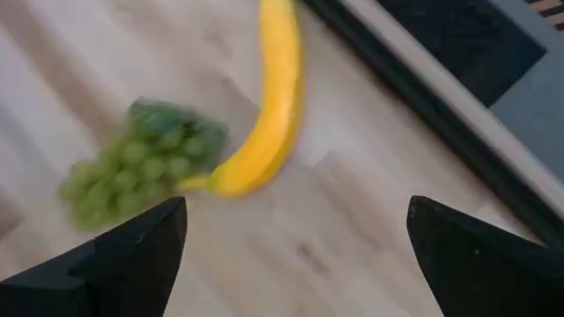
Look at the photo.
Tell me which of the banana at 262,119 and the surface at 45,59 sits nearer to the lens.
The nearer one is the banana at 262,119.
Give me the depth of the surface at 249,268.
Its depth is about 293 millimeters.
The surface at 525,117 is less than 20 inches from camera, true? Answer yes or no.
Yes
